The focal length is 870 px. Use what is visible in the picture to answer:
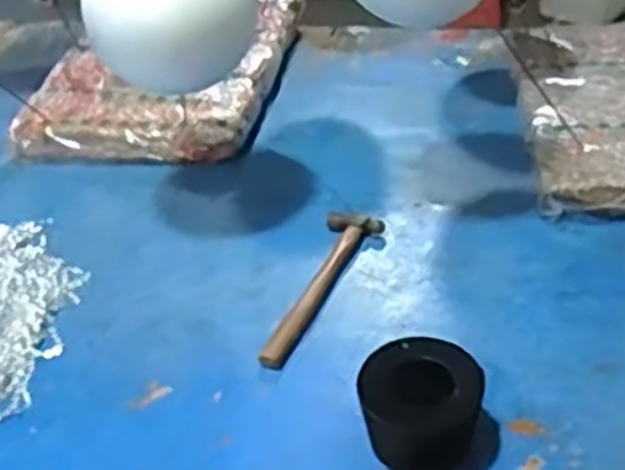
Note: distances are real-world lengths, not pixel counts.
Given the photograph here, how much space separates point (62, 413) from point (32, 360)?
3.64 inches

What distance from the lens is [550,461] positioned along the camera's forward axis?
0.811 meters

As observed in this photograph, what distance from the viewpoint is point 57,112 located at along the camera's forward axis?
1.421 metres

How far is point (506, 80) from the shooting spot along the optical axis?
59.43 inches

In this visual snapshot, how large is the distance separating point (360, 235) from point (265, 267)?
0.427ft

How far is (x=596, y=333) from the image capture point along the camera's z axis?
0.950 metres

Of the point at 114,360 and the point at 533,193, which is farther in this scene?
the point at 533,193

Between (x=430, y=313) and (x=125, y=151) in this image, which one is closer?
(x=430, y=313)

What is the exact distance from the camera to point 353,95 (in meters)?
1.529

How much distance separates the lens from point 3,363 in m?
0.982

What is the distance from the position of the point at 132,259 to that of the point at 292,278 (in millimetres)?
215

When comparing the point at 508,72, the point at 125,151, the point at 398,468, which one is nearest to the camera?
the point at 398,468

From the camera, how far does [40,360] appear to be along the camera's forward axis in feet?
3.254

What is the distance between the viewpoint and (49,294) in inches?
42.80

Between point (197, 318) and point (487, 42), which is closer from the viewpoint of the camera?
point (197, 318)

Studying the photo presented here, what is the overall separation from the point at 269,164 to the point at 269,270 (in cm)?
24.4

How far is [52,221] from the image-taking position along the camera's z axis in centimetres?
123.2

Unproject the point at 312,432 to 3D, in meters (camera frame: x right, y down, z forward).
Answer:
(0.000, 0.201, 0.884)

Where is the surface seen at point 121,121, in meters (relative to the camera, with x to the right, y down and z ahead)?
(-0.290, -0.172, 1.369)

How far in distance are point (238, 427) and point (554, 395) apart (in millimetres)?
329

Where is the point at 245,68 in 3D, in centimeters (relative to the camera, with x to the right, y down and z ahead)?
(-10.8, -27.3, 146.4)

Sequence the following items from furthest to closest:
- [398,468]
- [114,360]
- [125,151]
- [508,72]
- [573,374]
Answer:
[508,72], [125,151], [114,360], [573,374], [398,468]

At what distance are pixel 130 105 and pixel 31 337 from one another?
1.676 ft
